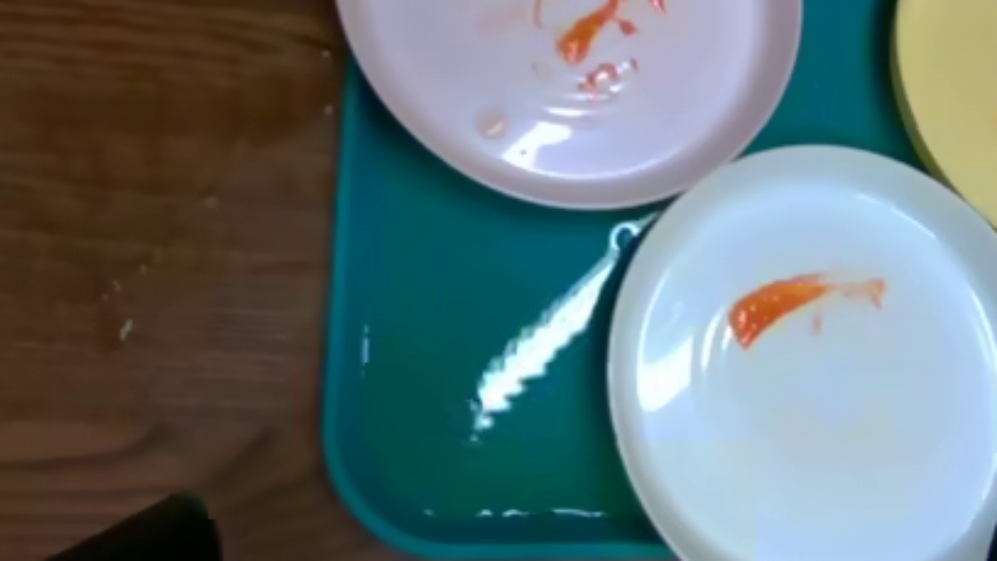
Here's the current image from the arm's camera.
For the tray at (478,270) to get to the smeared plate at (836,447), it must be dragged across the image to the right.
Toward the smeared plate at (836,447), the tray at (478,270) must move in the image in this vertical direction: down.
